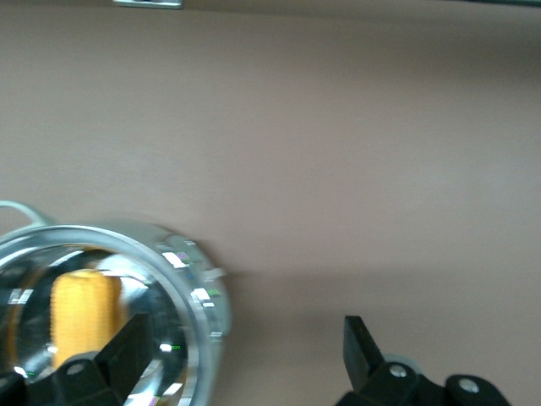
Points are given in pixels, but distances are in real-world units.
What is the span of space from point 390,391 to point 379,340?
0.369 meters

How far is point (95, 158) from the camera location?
0.408 m

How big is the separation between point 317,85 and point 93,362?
410 millimetres

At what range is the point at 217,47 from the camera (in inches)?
16.89

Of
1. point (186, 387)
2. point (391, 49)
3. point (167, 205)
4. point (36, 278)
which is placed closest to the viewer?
point (186, 387)

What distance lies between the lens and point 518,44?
467 millimetres

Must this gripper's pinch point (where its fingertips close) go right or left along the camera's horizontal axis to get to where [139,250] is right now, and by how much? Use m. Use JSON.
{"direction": "left", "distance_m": 0.103}

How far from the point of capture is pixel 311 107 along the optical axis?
435mm

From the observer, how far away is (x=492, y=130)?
456 mm

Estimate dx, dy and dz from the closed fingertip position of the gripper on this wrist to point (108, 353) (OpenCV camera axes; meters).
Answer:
(-0.048, -0.006, -0.048)

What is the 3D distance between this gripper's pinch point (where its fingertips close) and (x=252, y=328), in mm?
269

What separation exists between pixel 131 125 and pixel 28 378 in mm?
298

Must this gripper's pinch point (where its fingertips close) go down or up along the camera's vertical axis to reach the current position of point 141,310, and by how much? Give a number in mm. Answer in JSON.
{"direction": "down", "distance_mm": 57}

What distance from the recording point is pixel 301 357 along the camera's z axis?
1.369ft

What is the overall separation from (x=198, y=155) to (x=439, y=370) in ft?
1.401

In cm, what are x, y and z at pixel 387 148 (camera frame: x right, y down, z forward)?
(15.5, -7.6, 44.1)

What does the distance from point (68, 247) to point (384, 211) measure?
0.368 meters

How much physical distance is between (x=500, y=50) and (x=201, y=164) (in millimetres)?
452

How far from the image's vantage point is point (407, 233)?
0.437 meters

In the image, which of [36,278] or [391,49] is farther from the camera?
[391,49]

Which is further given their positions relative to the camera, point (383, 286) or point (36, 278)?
point (383, 286)

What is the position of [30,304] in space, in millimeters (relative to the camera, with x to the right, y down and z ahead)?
(-246, 101, 329)

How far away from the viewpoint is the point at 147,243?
0.955ft

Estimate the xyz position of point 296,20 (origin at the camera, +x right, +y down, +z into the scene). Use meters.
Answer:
(0.032, -0.249, 0.441)

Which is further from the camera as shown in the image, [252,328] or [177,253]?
[252,328]

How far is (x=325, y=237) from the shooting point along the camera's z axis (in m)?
0.428

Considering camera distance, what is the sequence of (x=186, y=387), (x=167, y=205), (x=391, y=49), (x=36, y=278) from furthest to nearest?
(x=391, y=49) → (x=167, y=205) → (x=36, y=278) → (x=186, y=387)
